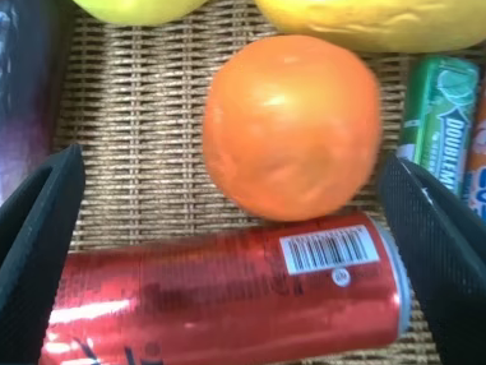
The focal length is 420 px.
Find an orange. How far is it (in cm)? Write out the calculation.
Position in the image: (292, 123)
Opposite edges: (292, 36), (292, 220)
Size in pixels = 220 - 36 = 184 px
Actual size ~ 7.4 cm
Distance = focal length * actual size / size in pixels = 420 * 7.4 / 184 = 16.9 cm
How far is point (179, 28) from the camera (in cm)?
22.8
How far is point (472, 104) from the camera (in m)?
0.198
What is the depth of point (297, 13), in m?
0.186
